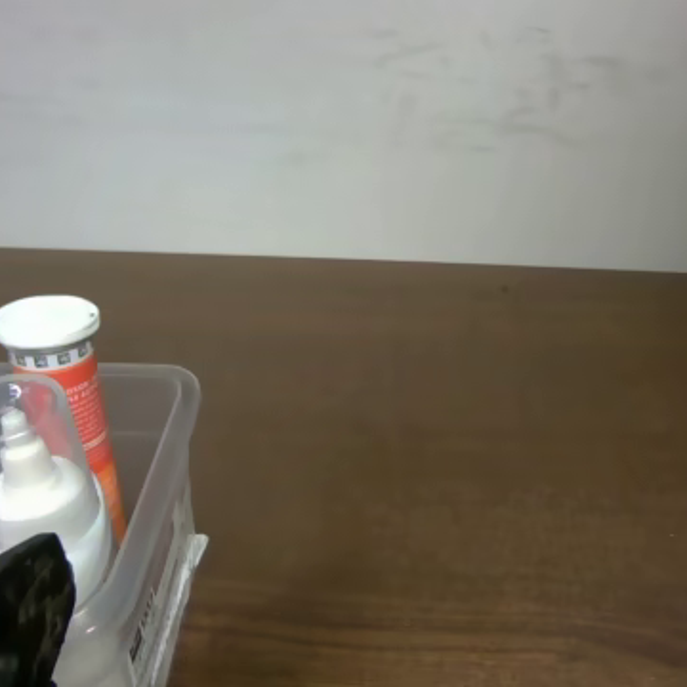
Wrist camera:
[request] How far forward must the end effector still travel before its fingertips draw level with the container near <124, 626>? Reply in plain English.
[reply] The forward distance from the fingertips along the tool axis to the container near <124, 626> is 52 millimetres.
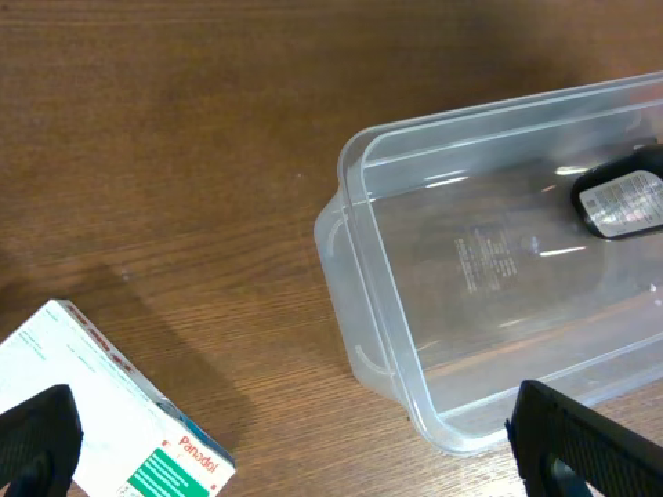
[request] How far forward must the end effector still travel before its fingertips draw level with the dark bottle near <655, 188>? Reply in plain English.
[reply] The forward distance from the fingertips along the tool axis to the dark bottle near <655, 188> is 170 millimetres.
